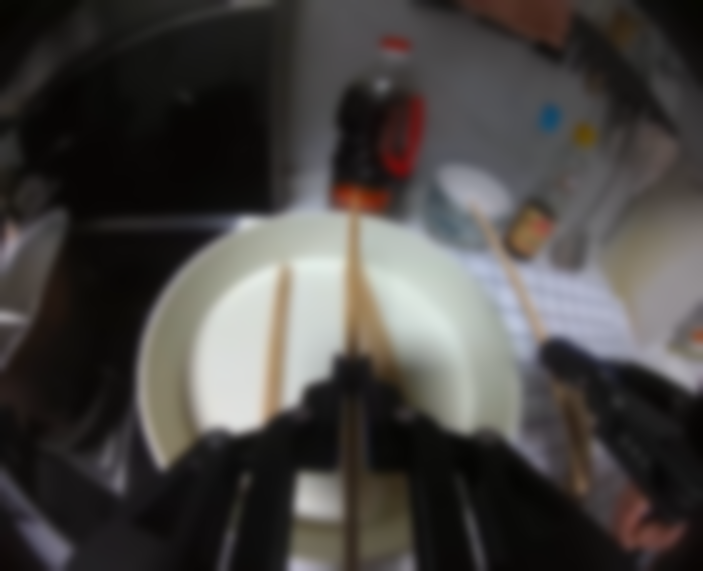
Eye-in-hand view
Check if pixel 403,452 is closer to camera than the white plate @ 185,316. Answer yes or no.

yes

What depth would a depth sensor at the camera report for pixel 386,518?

149 mm

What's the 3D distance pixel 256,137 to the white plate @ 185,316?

209 mm

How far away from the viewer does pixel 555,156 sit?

265 mm

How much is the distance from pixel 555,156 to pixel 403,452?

417 mm

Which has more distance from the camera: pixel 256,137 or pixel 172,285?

pixel 256,137

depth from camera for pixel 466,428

202 mm

